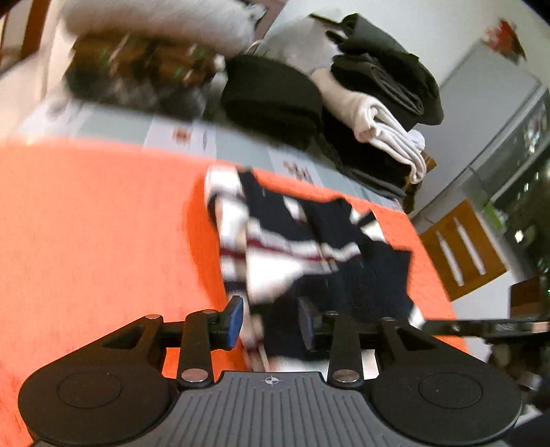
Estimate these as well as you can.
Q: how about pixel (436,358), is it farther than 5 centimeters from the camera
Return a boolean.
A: True
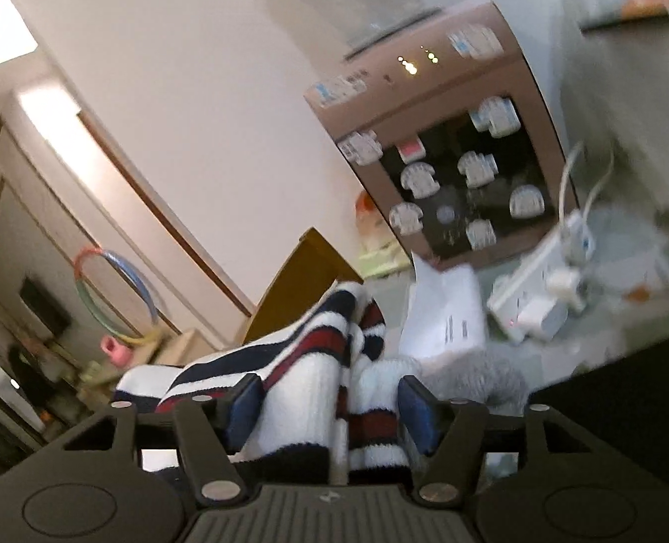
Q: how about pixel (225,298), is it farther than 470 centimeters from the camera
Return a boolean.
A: False
